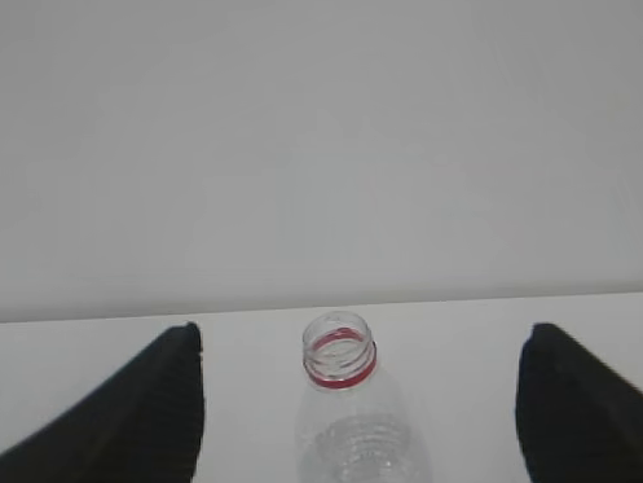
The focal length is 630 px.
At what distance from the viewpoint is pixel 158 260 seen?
641 mm

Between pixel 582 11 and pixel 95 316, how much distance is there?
55.4 centimetres

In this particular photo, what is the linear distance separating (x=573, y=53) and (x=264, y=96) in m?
0.241

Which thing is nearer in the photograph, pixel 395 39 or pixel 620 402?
pixel 620 402

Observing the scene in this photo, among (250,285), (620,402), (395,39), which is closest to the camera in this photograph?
(620,402)

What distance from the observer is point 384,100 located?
50.4 cm

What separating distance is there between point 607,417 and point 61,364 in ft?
2.024

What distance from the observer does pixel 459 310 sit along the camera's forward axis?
59.0 centimetres

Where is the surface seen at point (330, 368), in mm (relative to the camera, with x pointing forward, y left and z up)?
(265, -4, -52)

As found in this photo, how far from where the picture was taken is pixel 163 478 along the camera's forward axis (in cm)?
9.9

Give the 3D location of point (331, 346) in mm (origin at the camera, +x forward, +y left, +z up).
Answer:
(271, -5, -44)

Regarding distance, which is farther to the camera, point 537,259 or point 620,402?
point 537,259

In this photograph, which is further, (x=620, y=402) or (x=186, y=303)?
(x=186, y=303)

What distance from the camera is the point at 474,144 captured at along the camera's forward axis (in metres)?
0.520

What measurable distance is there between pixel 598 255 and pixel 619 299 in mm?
43

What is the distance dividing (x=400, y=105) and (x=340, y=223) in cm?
13.2

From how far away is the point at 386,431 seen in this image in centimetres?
28.7

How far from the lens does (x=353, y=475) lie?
0.290 m

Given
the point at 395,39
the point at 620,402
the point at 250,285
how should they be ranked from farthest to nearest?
the point at 250,285
the point at 395,39
the point at 620,402

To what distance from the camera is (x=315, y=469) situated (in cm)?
29.4

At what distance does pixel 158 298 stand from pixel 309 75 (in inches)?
11.90

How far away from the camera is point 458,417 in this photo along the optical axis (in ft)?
1.609

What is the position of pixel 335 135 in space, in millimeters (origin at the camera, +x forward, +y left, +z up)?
(530, -12, 89)
